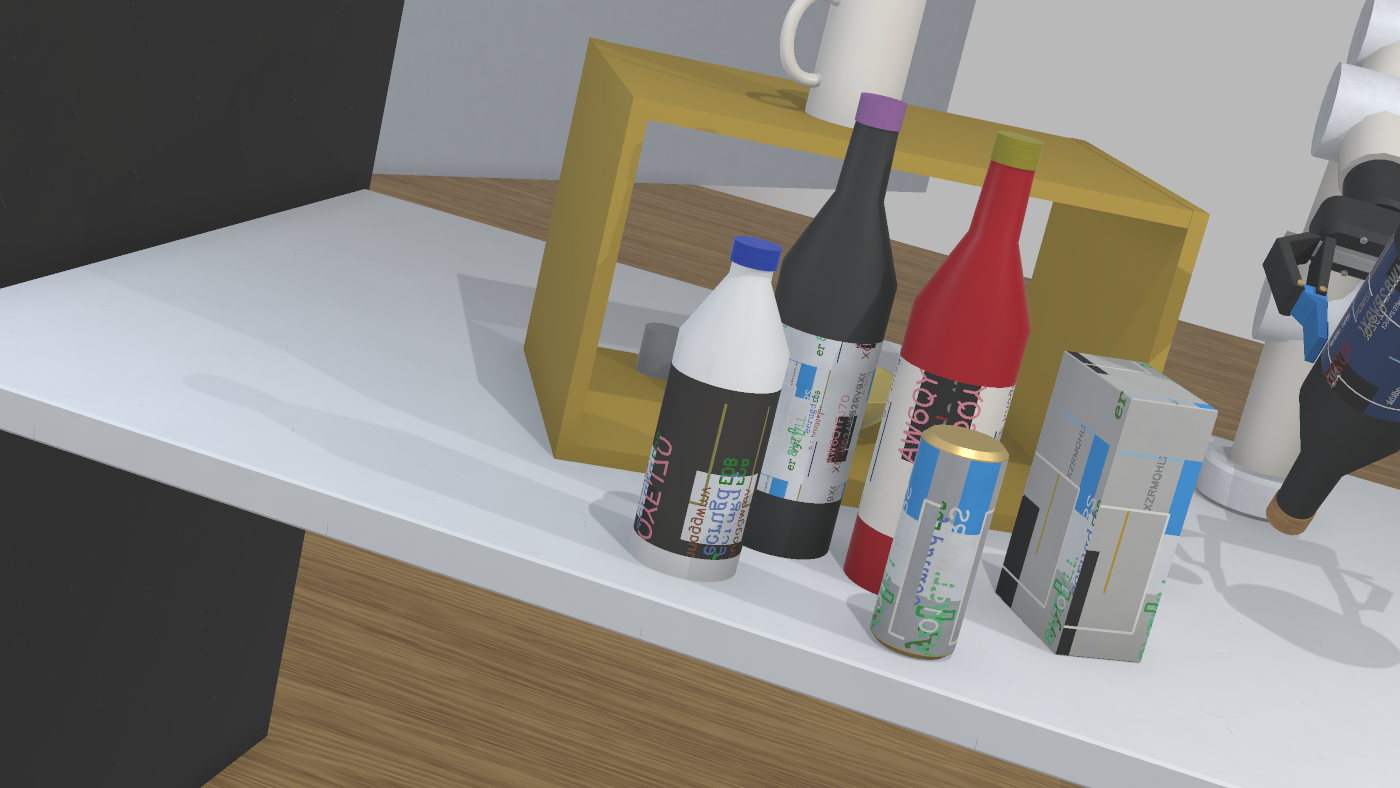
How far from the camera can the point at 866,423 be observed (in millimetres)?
1597

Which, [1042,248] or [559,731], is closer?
[1042,248]

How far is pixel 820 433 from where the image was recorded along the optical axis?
134.3 cm

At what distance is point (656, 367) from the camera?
165.6 cm

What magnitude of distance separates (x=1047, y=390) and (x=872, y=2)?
38.3 cm

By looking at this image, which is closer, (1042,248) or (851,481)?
(851,481)

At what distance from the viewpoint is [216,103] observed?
1.774 meters

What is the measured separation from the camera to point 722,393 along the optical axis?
125.5cm

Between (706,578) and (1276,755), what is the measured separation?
355 mm

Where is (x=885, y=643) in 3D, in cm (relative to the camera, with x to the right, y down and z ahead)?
(11.1, 14.9, 125.2)

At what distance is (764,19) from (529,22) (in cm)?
90.8

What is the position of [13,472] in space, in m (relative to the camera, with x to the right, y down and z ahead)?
(-0.535, 0.061, 1.629)

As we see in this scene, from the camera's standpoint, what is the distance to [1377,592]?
1593 mm

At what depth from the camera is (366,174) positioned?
83.73 inches

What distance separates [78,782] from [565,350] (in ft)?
2.404

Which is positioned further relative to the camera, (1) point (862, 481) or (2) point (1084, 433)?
(1) point (862, 481)

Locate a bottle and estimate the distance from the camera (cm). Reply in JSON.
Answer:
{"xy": [953, 351], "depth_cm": 129.2}

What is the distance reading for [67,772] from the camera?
187.0 cm
